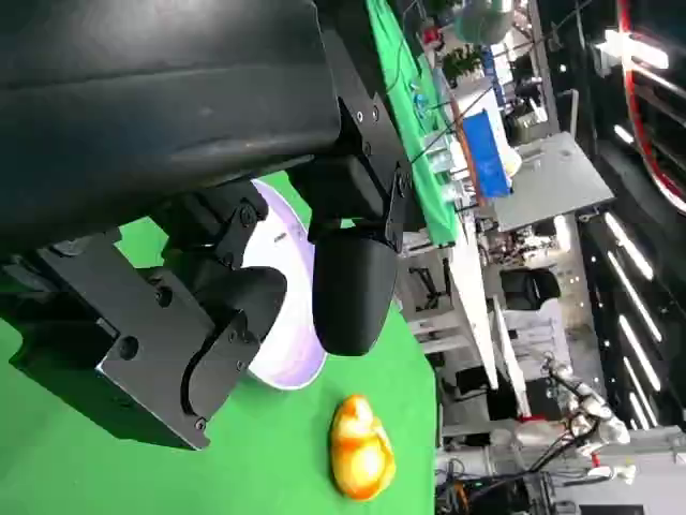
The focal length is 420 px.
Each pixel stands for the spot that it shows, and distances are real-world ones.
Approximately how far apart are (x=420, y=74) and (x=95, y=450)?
1.30 metres

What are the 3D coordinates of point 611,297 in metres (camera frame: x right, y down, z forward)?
(2.809, 0.415, 4.477)

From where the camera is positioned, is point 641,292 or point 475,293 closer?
point 475,293

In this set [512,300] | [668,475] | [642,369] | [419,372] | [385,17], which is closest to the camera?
[419,372]

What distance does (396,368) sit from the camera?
676 mm

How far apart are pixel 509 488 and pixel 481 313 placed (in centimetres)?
150.6

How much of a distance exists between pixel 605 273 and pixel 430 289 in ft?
7.26

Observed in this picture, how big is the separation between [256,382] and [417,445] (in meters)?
0.41

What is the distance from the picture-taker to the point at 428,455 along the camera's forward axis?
69.9 centimetres

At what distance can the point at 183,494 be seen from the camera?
10.10 inches

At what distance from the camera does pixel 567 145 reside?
1.61 metres

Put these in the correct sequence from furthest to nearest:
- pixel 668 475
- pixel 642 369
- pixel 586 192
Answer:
1. pixel 642 369
2. pixel 668 475
3. pixel 586 192

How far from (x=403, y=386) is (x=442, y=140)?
70.1cm

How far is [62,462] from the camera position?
7.90 inches

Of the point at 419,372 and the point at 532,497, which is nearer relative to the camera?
the point at 419,372

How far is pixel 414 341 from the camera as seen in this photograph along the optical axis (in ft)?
2.67

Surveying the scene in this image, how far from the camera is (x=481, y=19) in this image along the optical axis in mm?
1434

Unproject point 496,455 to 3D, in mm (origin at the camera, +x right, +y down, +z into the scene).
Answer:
(924, 1231, 2617)

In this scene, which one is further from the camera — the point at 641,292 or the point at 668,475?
the point at 641,292

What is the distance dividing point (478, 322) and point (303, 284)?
1.21 metres

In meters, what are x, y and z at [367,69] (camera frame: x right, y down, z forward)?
(0.042, -0.435, 0.960)

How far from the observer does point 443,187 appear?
3.838 feet

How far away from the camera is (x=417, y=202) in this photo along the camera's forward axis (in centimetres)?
111.3
